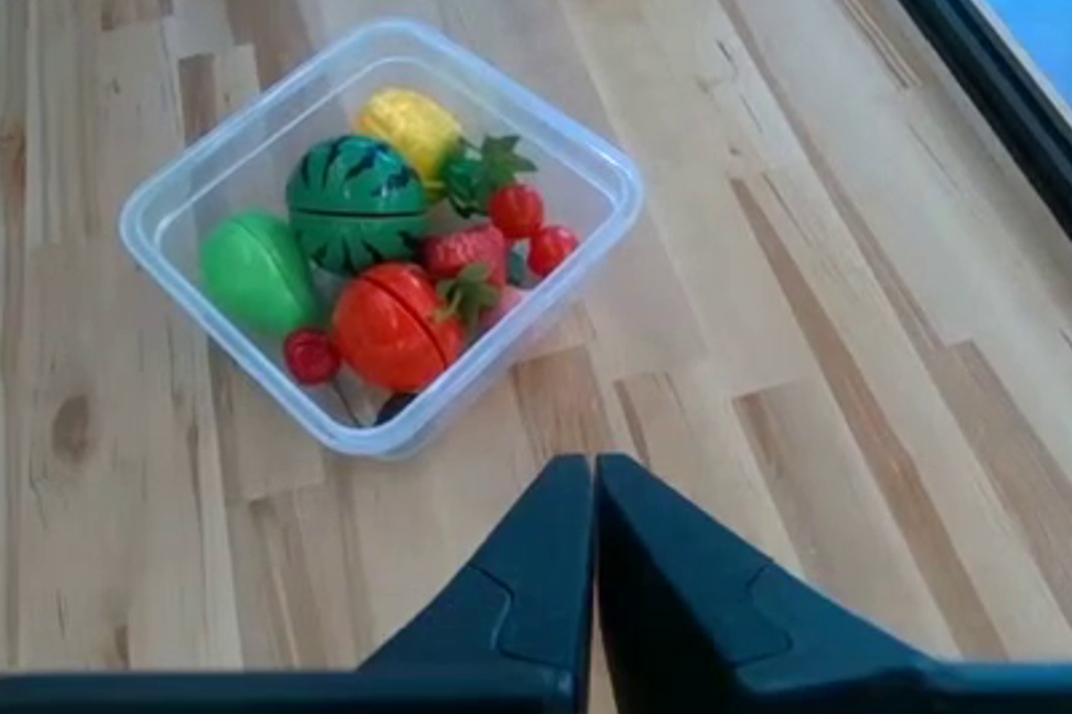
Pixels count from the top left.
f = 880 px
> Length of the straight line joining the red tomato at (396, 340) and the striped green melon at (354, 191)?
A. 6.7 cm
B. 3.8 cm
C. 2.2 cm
A
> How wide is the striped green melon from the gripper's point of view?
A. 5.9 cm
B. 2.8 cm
A
